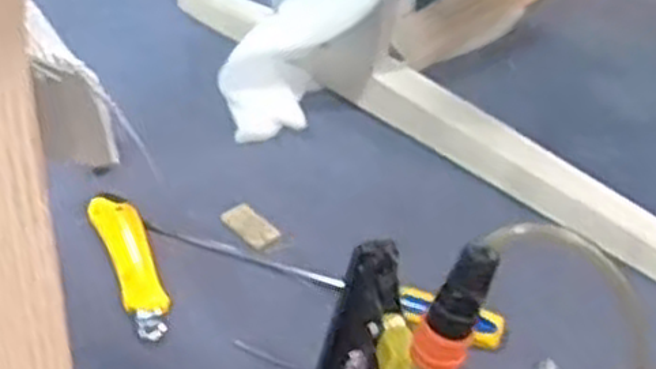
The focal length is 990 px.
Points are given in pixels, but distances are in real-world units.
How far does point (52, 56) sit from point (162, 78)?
2.447 feet

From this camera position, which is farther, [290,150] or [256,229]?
[290,150]

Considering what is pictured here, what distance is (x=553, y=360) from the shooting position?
2.460 ft

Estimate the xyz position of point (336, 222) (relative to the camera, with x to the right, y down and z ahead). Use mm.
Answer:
(8, 33, 855)

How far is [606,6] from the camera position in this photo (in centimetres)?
118.4

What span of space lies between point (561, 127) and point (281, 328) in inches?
18.94

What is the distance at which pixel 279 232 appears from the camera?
0.838m

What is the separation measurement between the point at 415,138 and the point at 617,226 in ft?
0.665

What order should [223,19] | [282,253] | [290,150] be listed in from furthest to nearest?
[223,19] → [290,150] → [282,253]

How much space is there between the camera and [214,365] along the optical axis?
0.725 meters

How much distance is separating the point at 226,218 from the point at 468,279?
1.298 feet

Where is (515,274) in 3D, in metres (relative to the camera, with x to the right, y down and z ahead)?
(0.143, 0.069, 0.764)

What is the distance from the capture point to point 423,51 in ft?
3.652

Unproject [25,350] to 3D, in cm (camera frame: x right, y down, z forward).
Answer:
(-8.5, 4.6, 27.3)

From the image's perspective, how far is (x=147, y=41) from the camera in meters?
1.023

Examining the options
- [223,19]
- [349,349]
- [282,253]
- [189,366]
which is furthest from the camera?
[223,19]

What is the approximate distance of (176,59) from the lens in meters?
1.014

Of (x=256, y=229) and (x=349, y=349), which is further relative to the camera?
(x=256, y=229)

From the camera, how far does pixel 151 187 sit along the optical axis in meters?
0.887

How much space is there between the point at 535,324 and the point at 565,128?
37.4cm

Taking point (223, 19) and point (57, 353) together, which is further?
point (223, 19)

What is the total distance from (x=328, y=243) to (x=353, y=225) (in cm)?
3.1

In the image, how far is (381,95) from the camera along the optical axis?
3.123ft
